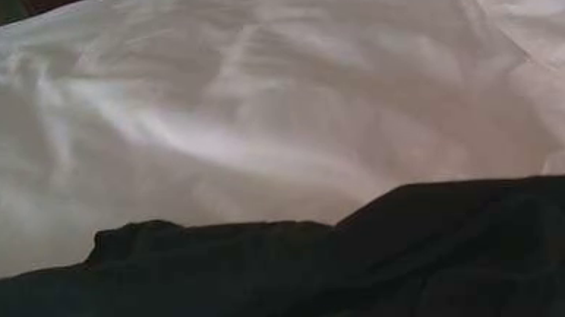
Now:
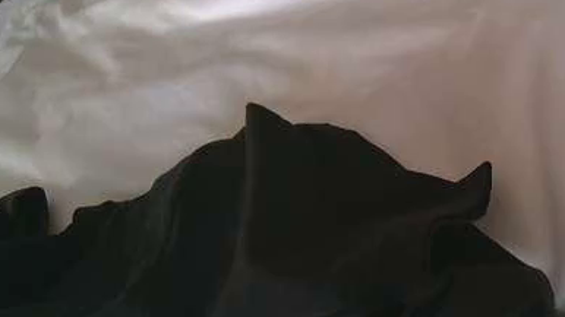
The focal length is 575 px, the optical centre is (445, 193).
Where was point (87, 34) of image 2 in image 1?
[59, 106]
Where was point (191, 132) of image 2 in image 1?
hidden
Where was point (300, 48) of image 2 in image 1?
hidden
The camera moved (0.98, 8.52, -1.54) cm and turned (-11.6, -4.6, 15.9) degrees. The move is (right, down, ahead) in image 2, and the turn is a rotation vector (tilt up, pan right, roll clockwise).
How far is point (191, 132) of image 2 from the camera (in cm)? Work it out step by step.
Same point in image 1: hidden, so can't triangulate
Estimated depth ≈ 43.1 cm
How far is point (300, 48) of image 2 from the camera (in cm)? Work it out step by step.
Same point in image 1: hidden, so can't triangulate
Estimated depth ≈ 41.6 cm
